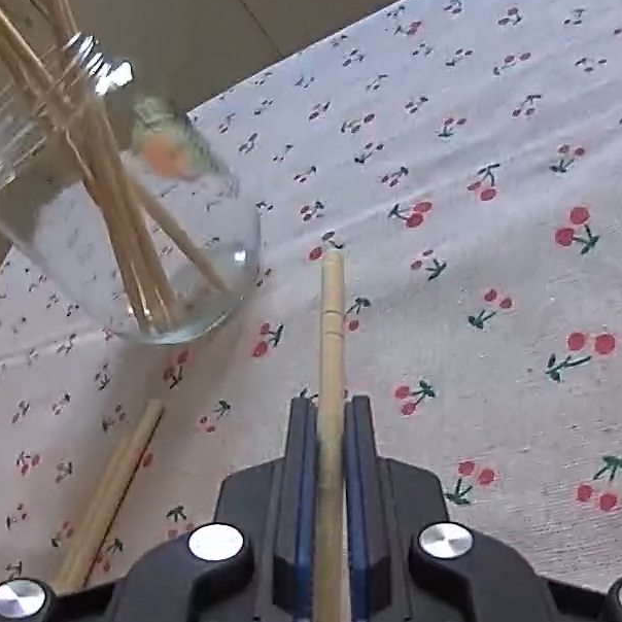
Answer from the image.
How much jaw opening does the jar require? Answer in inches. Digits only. 3.1
